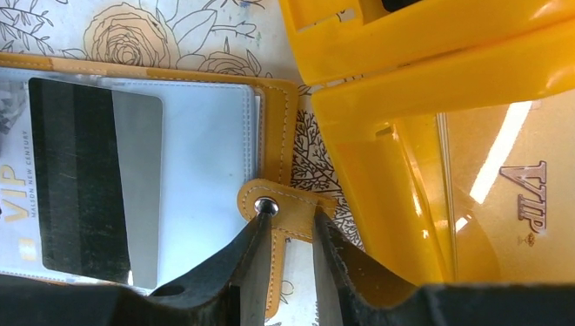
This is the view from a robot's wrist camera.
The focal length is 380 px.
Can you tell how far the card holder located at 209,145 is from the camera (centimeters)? 14.7 cm
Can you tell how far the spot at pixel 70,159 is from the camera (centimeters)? 15.5 cm
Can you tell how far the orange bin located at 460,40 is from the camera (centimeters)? 6.7 cm
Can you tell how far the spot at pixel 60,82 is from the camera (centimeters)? 14.6 cm
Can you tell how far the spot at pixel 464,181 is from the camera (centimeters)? 13.7 cm
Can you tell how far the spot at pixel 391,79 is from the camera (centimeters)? 8.2 cm
